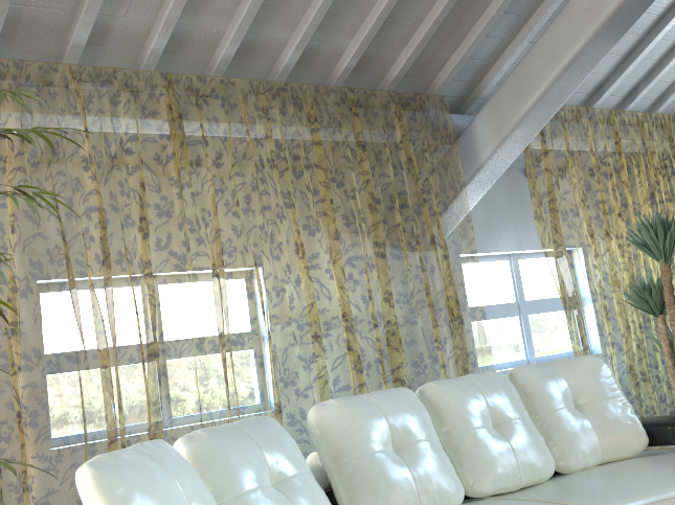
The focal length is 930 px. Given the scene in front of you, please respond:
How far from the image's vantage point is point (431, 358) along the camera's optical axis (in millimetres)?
10907

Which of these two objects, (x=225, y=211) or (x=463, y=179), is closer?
(x=225, y=211)

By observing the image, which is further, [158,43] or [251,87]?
[251,87]

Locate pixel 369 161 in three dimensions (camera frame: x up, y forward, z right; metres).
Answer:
(1.11, 11.27, 0.40)

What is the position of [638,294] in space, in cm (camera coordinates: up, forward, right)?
(-25, 562, 183)

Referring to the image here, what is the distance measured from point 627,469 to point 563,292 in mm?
14247

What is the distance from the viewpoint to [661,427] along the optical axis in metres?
3.62

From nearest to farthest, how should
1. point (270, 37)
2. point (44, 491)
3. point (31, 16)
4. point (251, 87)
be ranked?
1. point (31, 16)
2. point (270, 37)
3. point (44, 491)
4. point (251, 87)

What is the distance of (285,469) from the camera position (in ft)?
8.88

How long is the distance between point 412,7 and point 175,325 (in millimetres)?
5429

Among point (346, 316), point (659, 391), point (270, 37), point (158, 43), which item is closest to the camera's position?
point (158, 43)

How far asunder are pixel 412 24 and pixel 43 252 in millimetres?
5595

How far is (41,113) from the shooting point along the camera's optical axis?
30.7ft

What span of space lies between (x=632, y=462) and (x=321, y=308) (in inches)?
279

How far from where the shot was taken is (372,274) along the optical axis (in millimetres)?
9928

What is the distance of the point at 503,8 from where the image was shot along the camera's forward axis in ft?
18.9

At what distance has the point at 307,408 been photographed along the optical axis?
9877 millimetres

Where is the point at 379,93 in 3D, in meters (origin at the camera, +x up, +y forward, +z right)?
(1.88, 10.84, 0.49)

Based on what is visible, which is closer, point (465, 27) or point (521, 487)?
point (521, 487)

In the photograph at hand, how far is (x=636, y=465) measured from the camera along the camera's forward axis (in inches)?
133

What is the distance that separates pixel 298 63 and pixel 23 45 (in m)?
1.63

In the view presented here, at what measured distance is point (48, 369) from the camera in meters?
9.37

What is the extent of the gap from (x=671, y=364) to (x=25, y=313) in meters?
6.57
